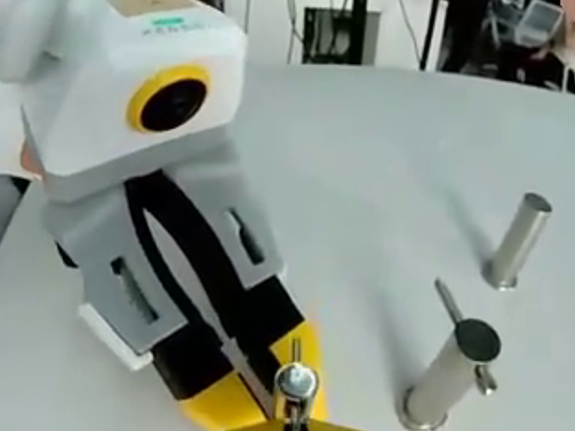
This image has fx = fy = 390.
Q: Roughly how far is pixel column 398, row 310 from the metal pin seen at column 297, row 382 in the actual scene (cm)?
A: A straight line from pixel column 398, row 310 to the metal pin seen at column 297, row 382 would be 11.0 cm long.
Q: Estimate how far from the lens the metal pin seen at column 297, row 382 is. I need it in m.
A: The camera sees the metal pin seen at column 297, row 382 at a depth of 0.113 m.
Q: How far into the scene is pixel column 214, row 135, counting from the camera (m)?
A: The depth of pixel column 214, row 135 is 0.142 m.
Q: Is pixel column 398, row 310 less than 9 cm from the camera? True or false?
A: false
